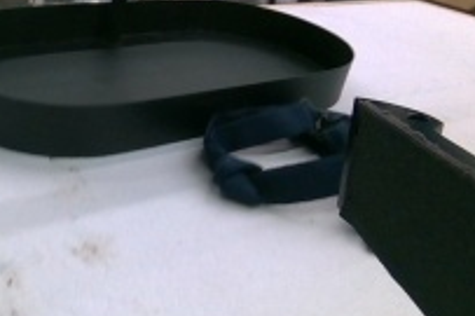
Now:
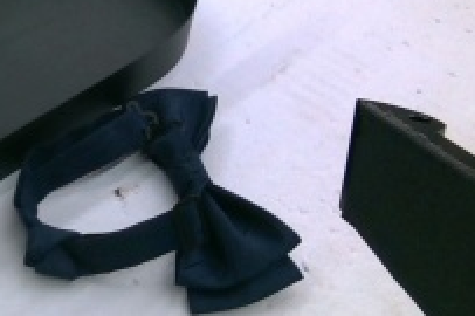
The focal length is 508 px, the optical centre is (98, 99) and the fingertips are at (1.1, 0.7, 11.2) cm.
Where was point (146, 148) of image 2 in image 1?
[318, 135]
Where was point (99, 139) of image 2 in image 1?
[276, 117]
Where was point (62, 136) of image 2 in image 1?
[240, 112]
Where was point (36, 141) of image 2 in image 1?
[215, 111]
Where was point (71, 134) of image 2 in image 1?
[248, 112]
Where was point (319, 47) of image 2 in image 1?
[470, 120]
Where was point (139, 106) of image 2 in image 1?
[309, 101]
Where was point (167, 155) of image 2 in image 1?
[337, 142]
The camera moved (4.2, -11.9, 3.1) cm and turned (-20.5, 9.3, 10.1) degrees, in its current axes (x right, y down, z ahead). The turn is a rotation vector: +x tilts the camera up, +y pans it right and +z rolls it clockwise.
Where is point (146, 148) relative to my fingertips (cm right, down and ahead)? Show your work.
In image 1: (318, 135)
Lens distortion: small
With the camera's turn undone = (318, 135) rotated by (20.5, -9.3, -10.1) degrees = (221, -80)
Parallax in y = -80 − 148 = -228 px
Pixels from centre = -80 − 99 = -179 px
Depth = (focal length × move down − pixels from centre × move ahead) ÷ parallax = (508 × (-11.9) − (-179) × 3.1) ÷ (-228) = (-6045.2 − (-554.9)) ÷ (-228) = -5490.3 ÷ (-228) = 24.1 cm
Right of the camera = (x − centre x) × depth ÷ focal length = (146 − 98) × 24.1 ÷ 508 = 2.3 cm
Down from the camera = (y − centre y) × depth ÷ focal length = (148 − 99) × 24.1 ÷ 508 = 2.3 cm
Offset = (right, down, depth) − fingertips = (2.3, 2.3, 24.1) − (1.1, 0.7, 11.2) = (1.2, 1.6, 12.9) cm
Between the fingers? no
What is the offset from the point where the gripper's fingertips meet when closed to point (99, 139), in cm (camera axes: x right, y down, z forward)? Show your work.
In image 1: (276, 117)
Lens distortion: small
With the camera's turn undone = (276, 117) rotated by (20.5, -9.3, -10.1) degrees = (179, -93)
Parallax in y = -93 − 139 = -232 px
Pixels from centre = -93 − 99 = -192 px
Depth = (focal length × move down − pixels from centre × move ahead) ÷ parallax = (508 × (-11.9) − (-192) × 3.1) ÷ (-232) = (-6045.2 − (-595.2)) ÷ (-232) = -5450 ÷ (-232) = 23.5 cm
Right of the camera = (x − centre x) × depth ÷ focal length = (99 − 98) × 23.5 ÷ 508 = 0.0 cm
Down from the camera = (y − centre y) × depth ÷ focal length = (139 − 99) × 23.5 ÷ 508 = 1.9 cm
Offset = (right, down, depth) − fingertips = (0.0, 1.9, 23.5) − (1.1, 0.7, 11.2) = (-1.1, 1.2, 12.3) cm
Between the fingers? no
